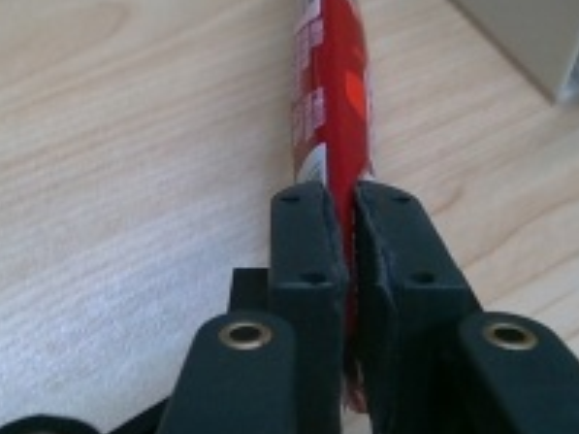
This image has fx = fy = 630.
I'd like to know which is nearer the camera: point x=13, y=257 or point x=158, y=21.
Point x=13, y=257.
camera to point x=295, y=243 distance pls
85 millimeters.
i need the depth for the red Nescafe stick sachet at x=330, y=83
124 millimeters.
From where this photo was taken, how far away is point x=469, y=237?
156 millimeters.
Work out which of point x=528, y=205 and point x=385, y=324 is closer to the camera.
Point x=385, y=324.
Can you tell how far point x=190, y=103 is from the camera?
162 millimeters.
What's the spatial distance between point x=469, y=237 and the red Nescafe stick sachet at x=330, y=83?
57 millimeters.
